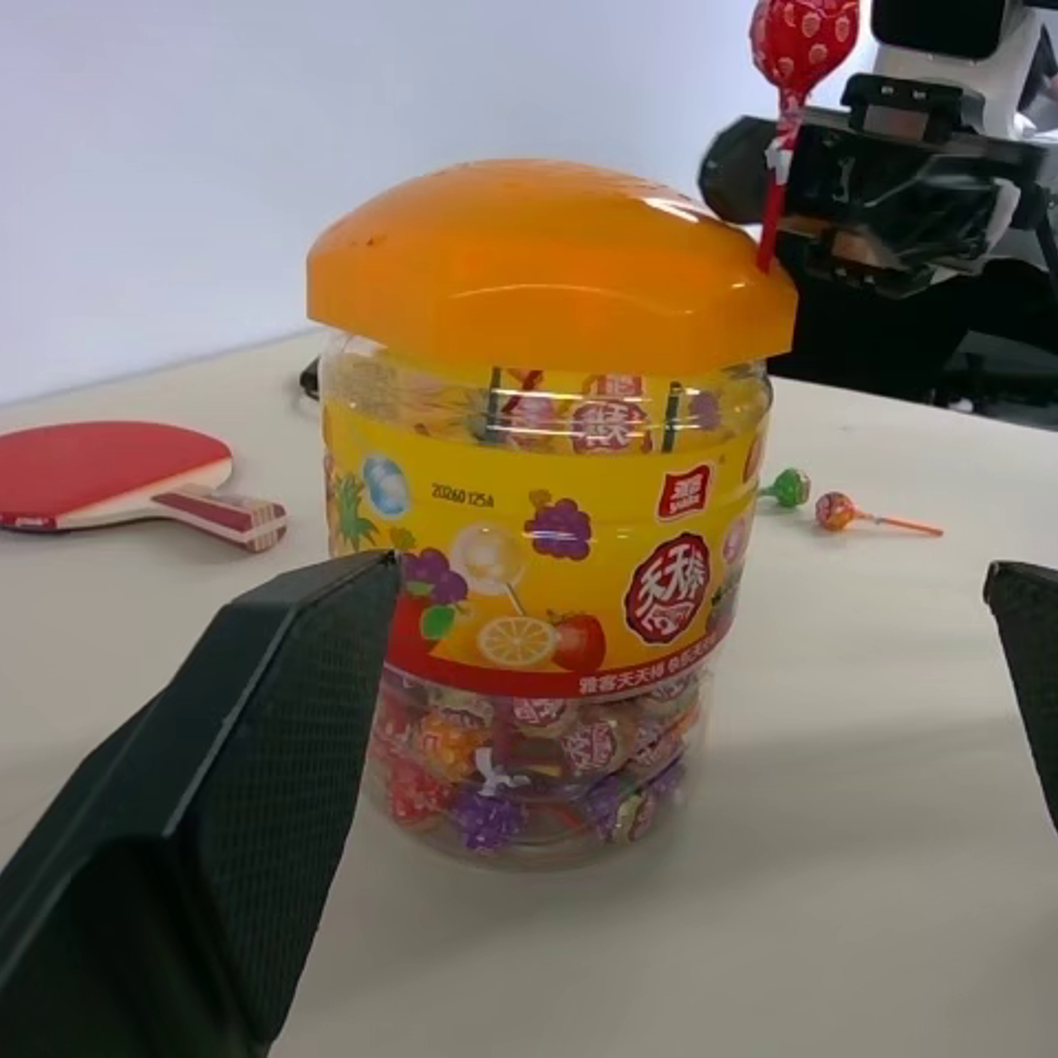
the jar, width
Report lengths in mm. about 123 mm
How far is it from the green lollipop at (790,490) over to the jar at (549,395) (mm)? about 364 mm
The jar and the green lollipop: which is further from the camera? the green lollipop
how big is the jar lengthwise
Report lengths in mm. about 213 mm
